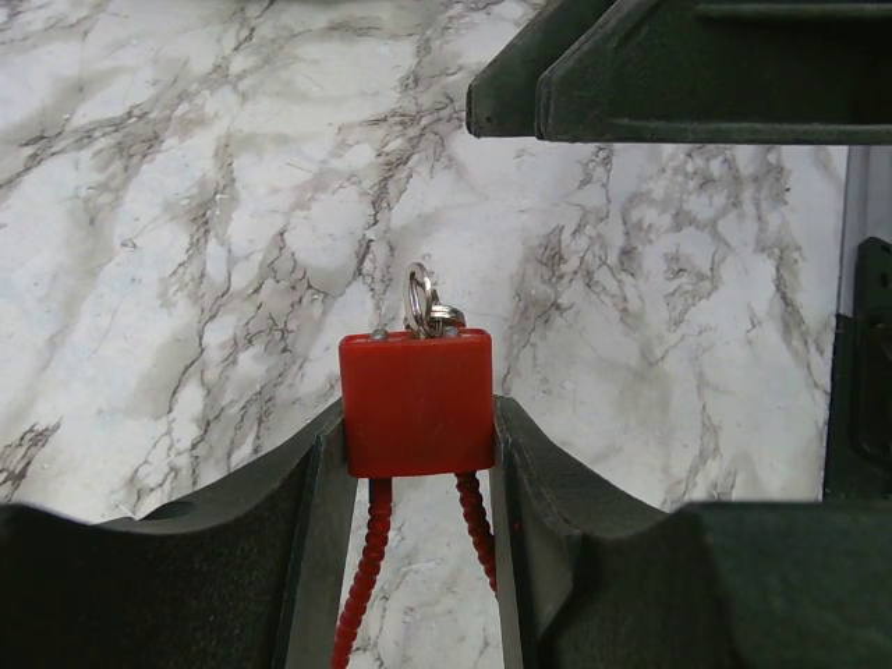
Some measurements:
Find the true width of the red lock at 416,393. Answer in centimetres. Just about 3.2 cm.
How much distance separates the camera from the red lock at 416,393 in centimetres? About 11.6 cm.
